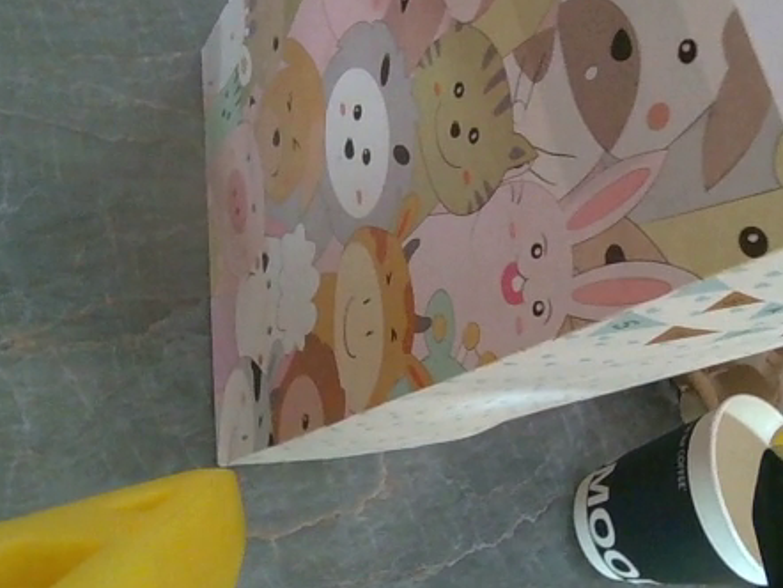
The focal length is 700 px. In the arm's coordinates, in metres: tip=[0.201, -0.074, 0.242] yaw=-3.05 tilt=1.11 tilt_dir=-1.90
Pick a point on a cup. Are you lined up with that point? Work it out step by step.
Cup: pixel (674, 516)
Going straight down, the gripper lands at: (99, 558)
Offset right in the picture ≈ 0.223 m
Offset up in the picture ≈ 0.023 m
Picture right, in the arm's axes = (cos(yaw), sin(yaw)) = (cos(-3.05), sin(-3.05)) = (-0.996, -0.091)
Picture up, in the arm's axes = (-sin(yaw), cos(yaw)) = (0.091, -0.996)
Move = offset right × picture right + offset up × picture up = 0.223 × (-0.996, -0.091) + 0.023 × (0.091, -0.996) = (-0.220, -0.043) m
New position = tip + move = (0.201, -0.074) + (-0.220, -0.043) = (-0.019, -0.117) m
Distance to move = √((-0.220)² + (-0.043)²) = 0.224 m
Lined up (within 0.02 m)? 0.224 ≥ 0.02, so no
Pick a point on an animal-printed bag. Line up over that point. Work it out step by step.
Animal-printed bag: pixel (514, 117)
Going straight down, the gripper lands at: (99, 558)
Offset right in the picture ≈ 0.026 m
Offset up in the picture ≈ 0.089 m
Picture right, in the arm's axes = (cos(yaw), sin(yaw)) = (cos(-3.05), sin(-3.05)) = (-0.996, -0.091)
Picture up, in the arm's axes = (-sin(yaw), cos(yaw)) = (0.091, -0.996)
Move = offset right × picture right + offset up × picture up = 0.026 × (-0.996, -0.091) + 0.089 × (0.091, -0.996) = (-0.018, -0.091) m
New position = tip + move = (0.201, -0.074) + (-0.018, -0.091) = (0.183, -0.165) m
Distance to move = √((-0.018)² + (-0.091)²) = 0.093 m
Lined up before moving (within 0.02 m)? 0.093 ≥ 0.02, so no
